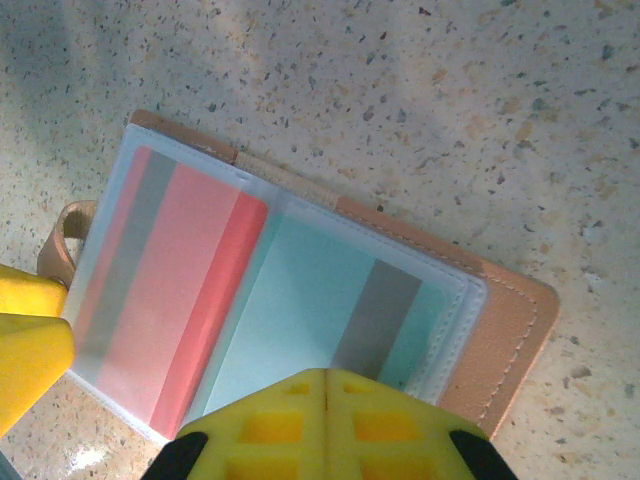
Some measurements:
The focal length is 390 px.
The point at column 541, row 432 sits 3 in from the camera.
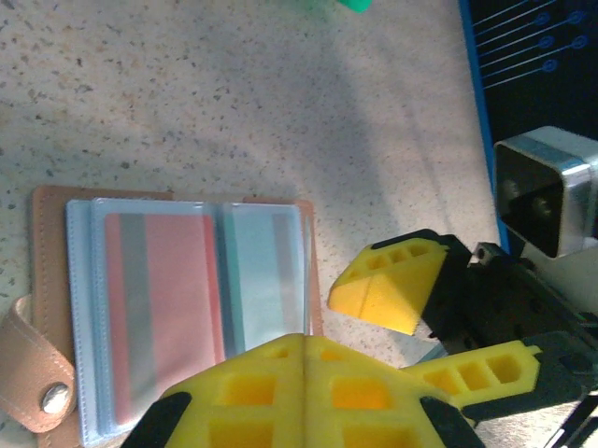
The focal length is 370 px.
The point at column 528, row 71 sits 23 in from the camera.
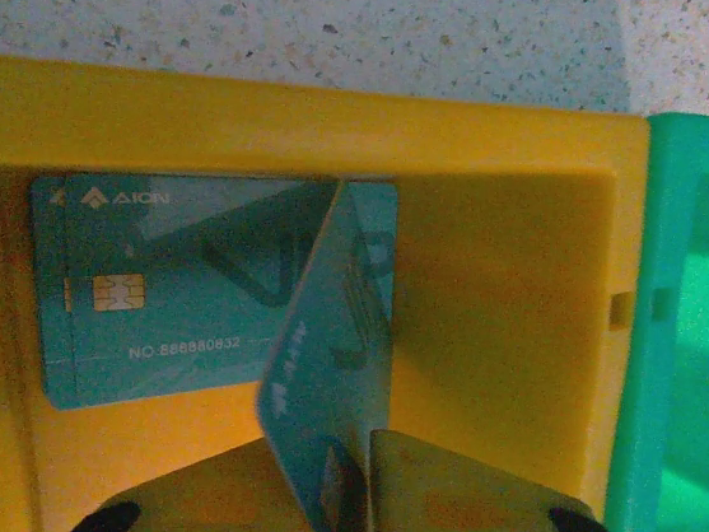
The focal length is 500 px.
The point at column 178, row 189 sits 5 in from the camera.
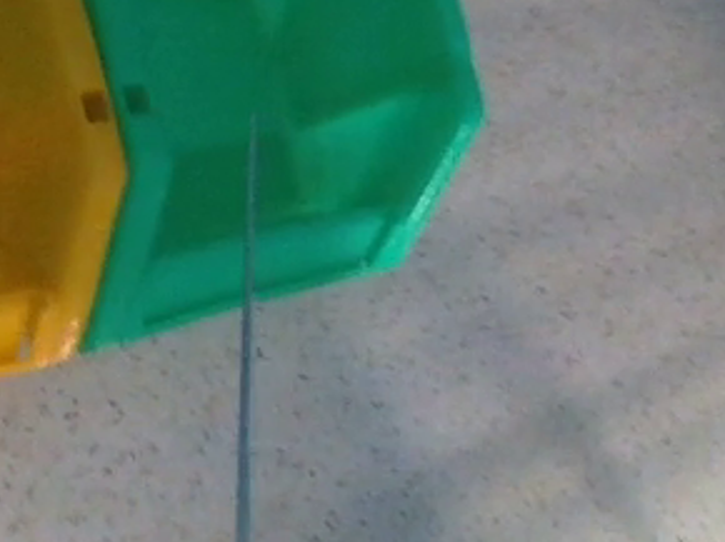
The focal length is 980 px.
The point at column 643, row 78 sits 19 in from the camera.
